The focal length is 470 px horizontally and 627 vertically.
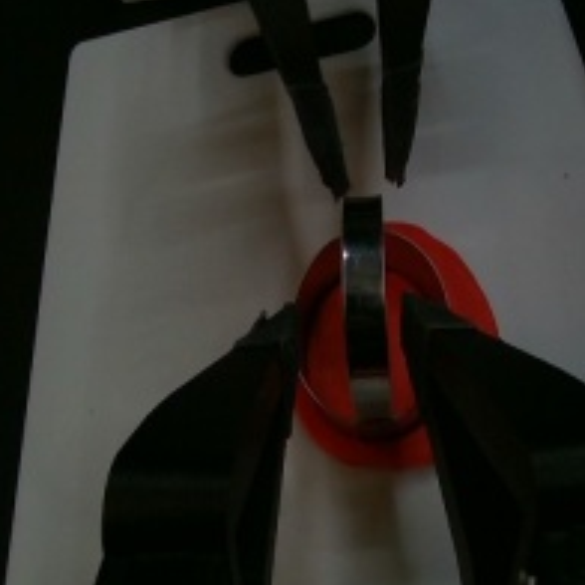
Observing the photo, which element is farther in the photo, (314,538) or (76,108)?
(76,108)

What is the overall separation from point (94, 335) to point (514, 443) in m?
0.19

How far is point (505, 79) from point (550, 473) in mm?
192

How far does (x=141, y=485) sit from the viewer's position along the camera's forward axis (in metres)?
0.07

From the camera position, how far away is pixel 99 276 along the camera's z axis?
0.23 meters

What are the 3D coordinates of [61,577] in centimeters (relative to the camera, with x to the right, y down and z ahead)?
(-8.9, 8.2, 18.8)

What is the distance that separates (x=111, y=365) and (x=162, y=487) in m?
0.15

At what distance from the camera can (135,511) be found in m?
0.07

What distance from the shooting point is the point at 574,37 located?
0.22 metres

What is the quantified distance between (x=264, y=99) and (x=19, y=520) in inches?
7.05

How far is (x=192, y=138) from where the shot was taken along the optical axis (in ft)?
0.80

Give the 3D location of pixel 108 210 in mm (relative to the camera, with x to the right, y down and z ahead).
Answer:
(-91, -31, 239)

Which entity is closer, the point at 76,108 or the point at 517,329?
the point at 517,329

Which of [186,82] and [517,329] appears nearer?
[517,329]

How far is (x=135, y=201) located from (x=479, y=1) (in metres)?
0.20

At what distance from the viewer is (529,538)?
7.1 cm

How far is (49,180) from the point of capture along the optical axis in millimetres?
253

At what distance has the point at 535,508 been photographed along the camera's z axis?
0.07 m

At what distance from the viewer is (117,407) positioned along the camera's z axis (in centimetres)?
20.5

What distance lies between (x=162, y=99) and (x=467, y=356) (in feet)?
0.69

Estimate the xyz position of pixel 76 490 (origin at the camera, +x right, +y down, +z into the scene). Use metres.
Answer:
(-0.088, 0.060, 0.198)
